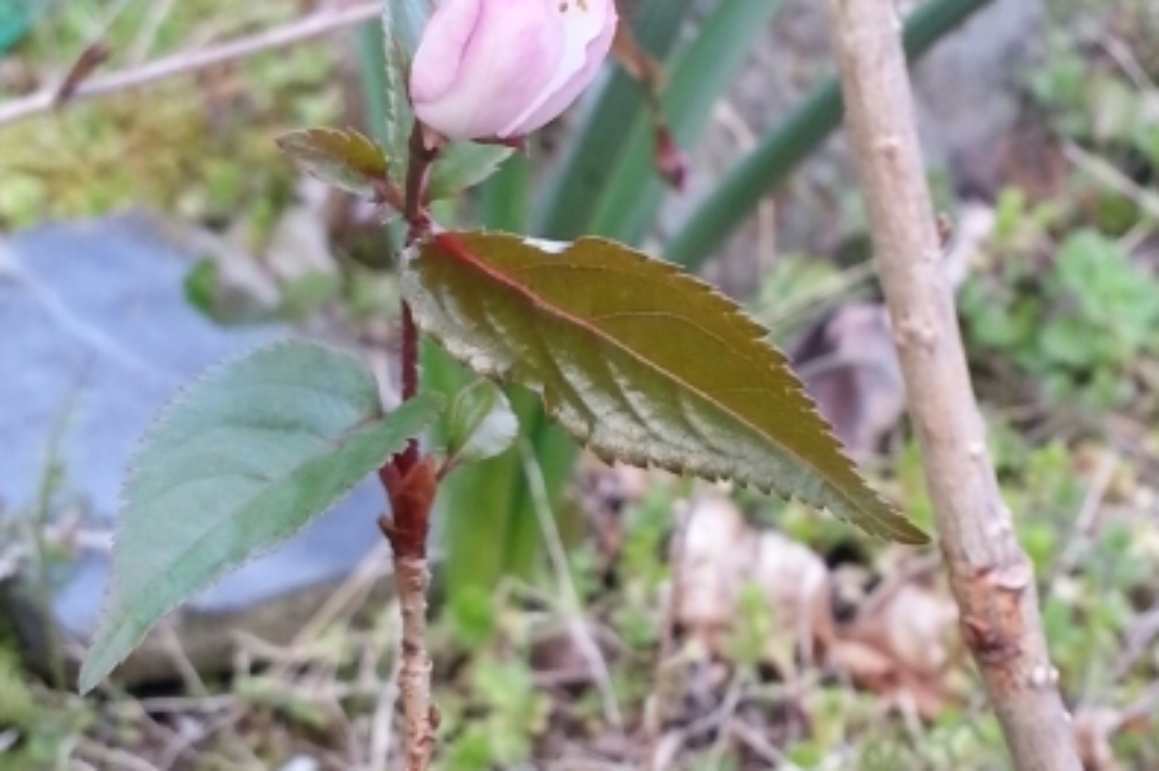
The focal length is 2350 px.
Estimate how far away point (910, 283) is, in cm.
33.5
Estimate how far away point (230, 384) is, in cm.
28.0
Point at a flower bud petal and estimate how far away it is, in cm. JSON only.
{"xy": [510, 54], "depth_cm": 25.4}
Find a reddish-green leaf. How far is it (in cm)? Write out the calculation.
Location: (639, 363)
Edge pixels: (416, 245), (922, 534)
Size in the image = √((922 - 416)² + (534 - 245)²) = 583 px
True size ≈ 6.5 cm
Depth = focal length · true size / size in the image = 2350 · 6.5 / 583 = 26.2 cm
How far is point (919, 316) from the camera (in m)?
0.33
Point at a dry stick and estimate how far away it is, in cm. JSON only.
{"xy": [416, 766], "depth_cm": 29.7}
